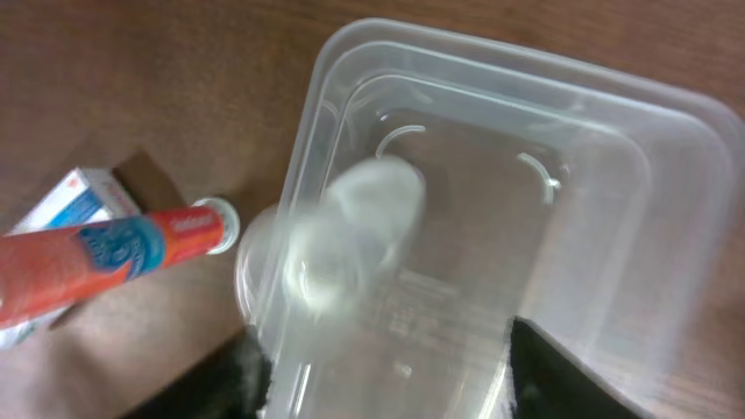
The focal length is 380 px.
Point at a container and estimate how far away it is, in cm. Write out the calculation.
Location: (575, 157)
Edges: (279, 206), (696, 299)
Apparent span = sqrt((696 - 279)^2 + (299 - 206)^2) = 427 px
True span ≈ 24.2 cm
Depth = focal length * true span / apparent span = 380 * 24.2 / 427 = 21.5 cm
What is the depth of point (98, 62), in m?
0.24
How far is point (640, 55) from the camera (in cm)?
19.7
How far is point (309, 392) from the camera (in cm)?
24.2
